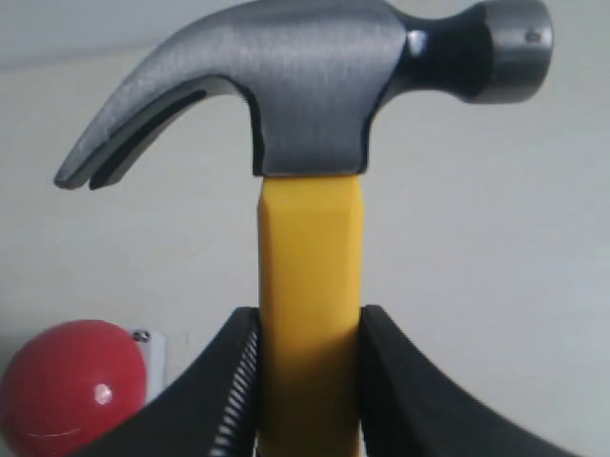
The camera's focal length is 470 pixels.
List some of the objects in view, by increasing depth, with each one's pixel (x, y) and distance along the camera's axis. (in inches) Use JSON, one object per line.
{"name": "red ball", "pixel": [75, 382], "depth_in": 11.0}
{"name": "white plastic part", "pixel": [153, 349], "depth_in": 12.9}

